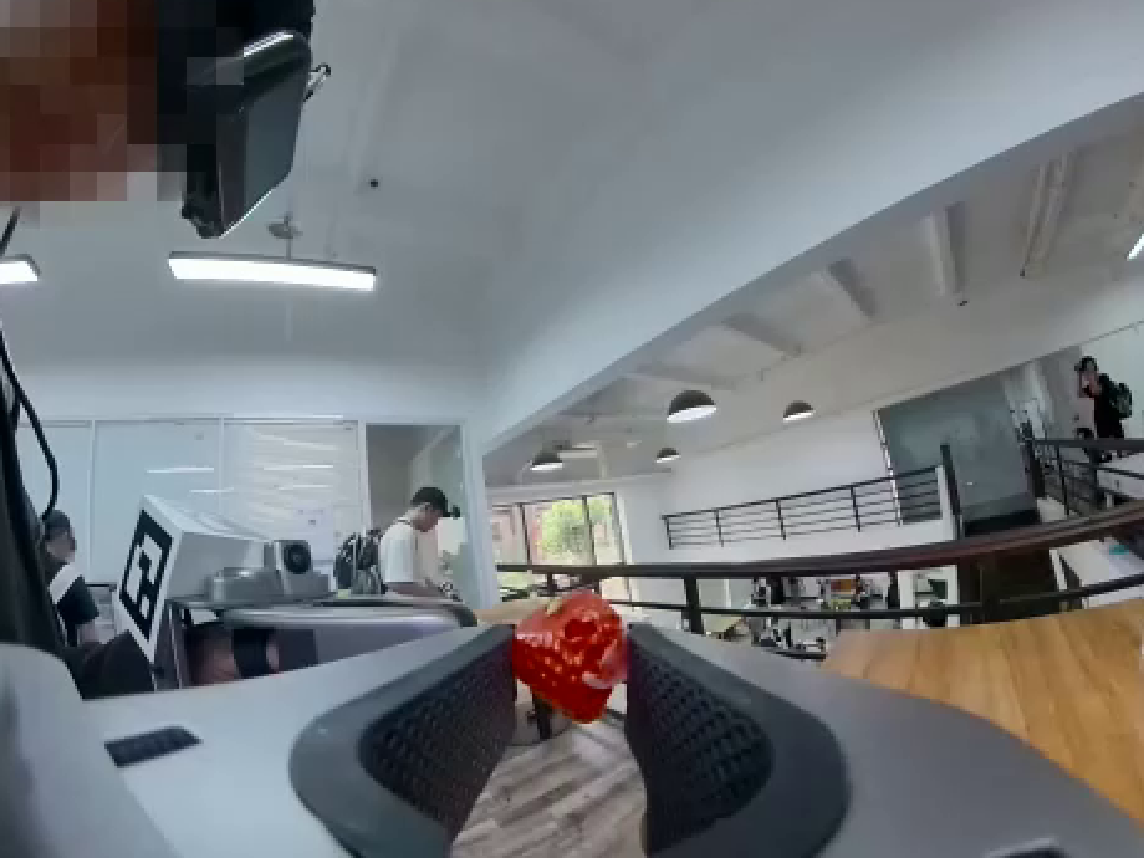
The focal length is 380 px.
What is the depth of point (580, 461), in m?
4.64
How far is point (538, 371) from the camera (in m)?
1.94
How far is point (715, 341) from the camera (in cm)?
342.3
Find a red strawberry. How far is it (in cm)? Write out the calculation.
Pixel: (573, 652)
Endpoints: (525, 619), (621, 683)
Span in the image = √((621 − 525)² + (683 − 619)²) = 115 px
Real span ≈ 3.1 cm
Depth = focal length × real span ÷ span in the image = 380 × 3.1 ÷ 115 = 10.2 cm
